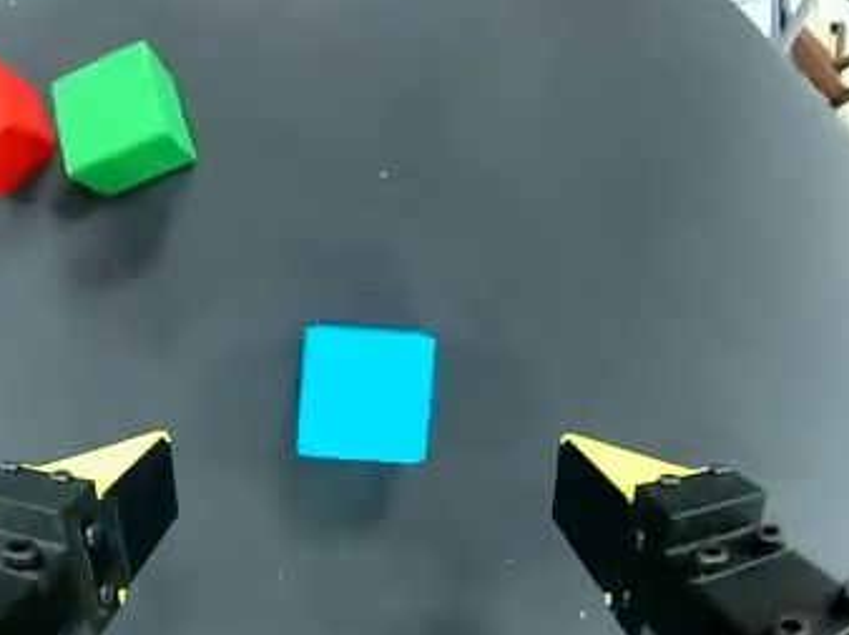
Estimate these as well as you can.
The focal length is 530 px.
Input: After turning this image a quarter turn counterclockwise, is the blue cube at pixel (365, 375) below or above the green cube at pixel (119, 111)?
(1) above
(2) below
Output: 1
Input: If a level laser beam moves downward across the image from its top, which of the green cube at pixel (119, 111) or the blue cube at pixel (365, 375) does it cross first?
(1) the green cube
(2) the blue cube
Output: 1
Input: Which would a vertical shutter slit moving right-to-left across the frame expose last, the green cube at pixel (119, 111) or the blue cube at pixel (365, 375)?
(1) the blue cube
(2) the green cube
Output: 2
